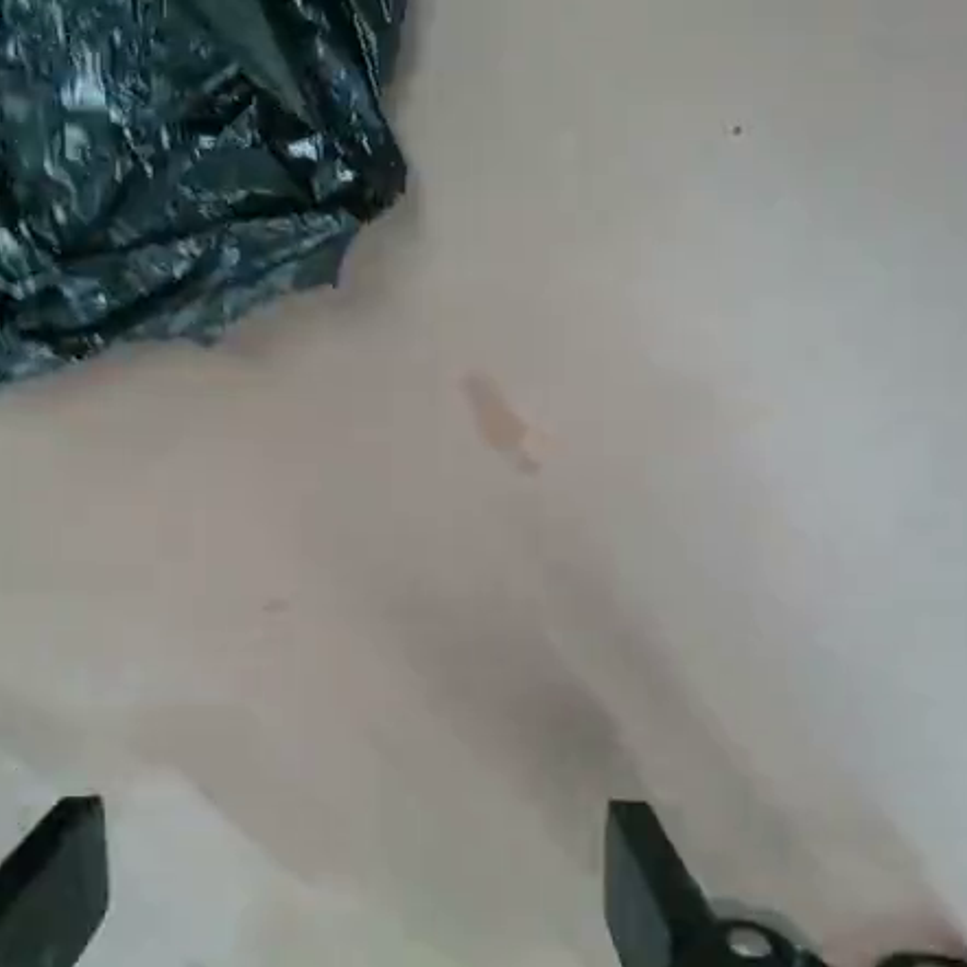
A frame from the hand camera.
To center the black bag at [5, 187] on the tool axis, the gripper moves 215 mm left and 201 mm up.
